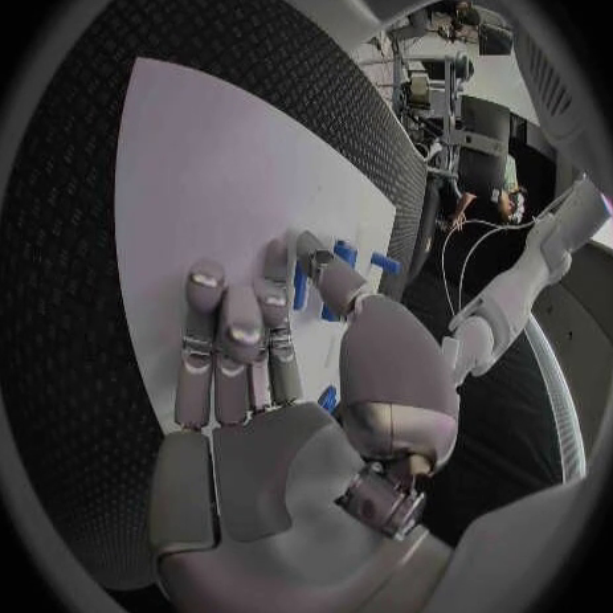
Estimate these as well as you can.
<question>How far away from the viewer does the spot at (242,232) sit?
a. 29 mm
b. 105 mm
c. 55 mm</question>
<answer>b</answer>
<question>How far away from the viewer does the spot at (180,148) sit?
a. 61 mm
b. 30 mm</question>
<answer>a</answer>
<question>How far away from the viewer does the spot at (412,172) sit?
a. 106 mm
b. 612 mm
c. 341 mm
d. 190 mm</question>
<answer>c</answer>
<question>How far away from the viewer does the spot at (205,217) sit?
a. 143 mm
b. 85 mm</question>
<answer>b</answer>
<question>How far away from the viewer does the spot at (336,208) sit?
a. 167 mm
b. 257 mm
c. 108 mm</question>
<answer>a</answer>
